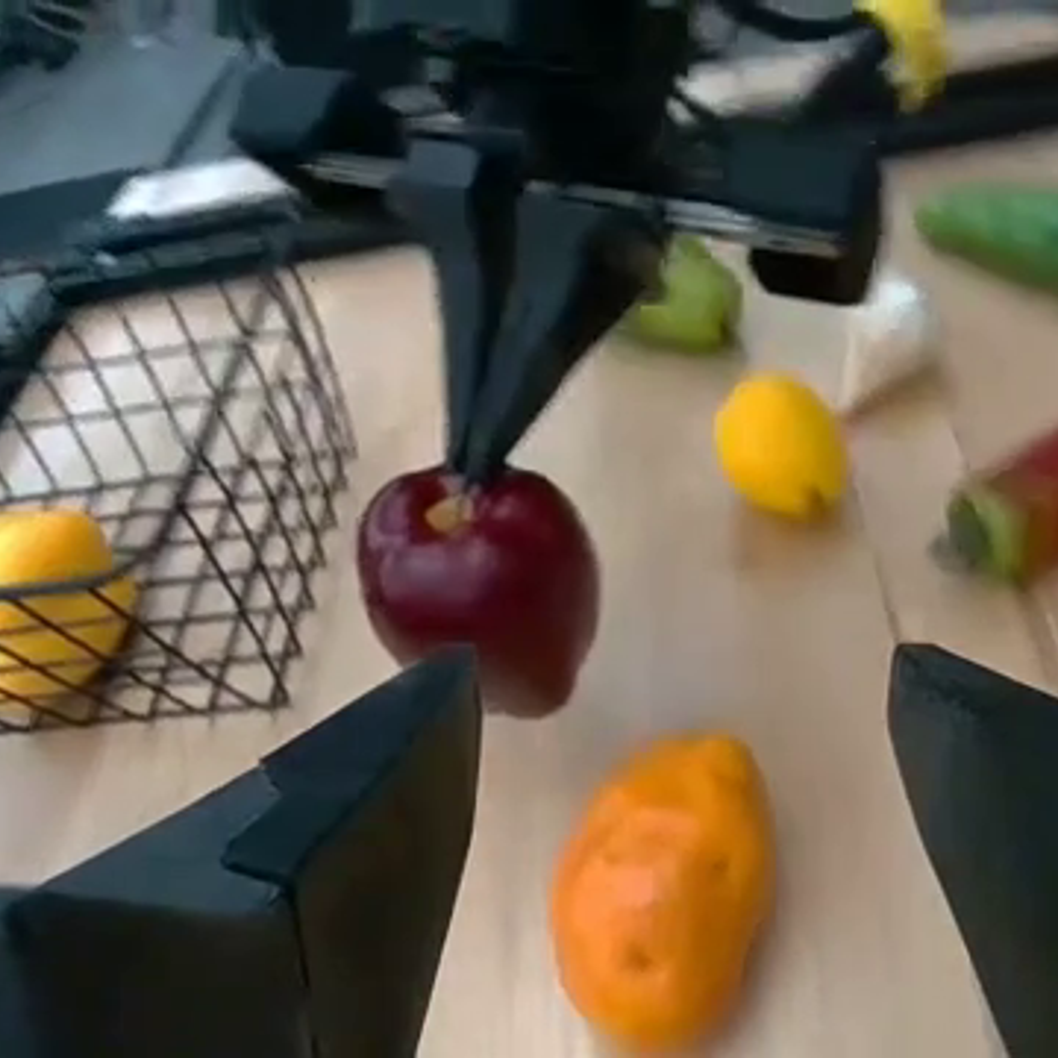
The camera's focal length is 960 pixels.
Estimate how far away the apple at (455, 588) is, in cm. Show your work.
Physical size ≈ 6.8 cm
Endpoints: (363, 585), (598, 595)
Size in pixels = √((598 − 363)² + (595 − 585)²) = 235 px
Distance from the camera = focal length × physical size / size in pixels = 960 × 6.8 / 235 = 27.8 cm
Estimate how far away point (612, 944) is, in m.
0.258
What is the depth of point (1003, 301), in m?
0.479
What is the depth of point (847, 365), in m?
0.438
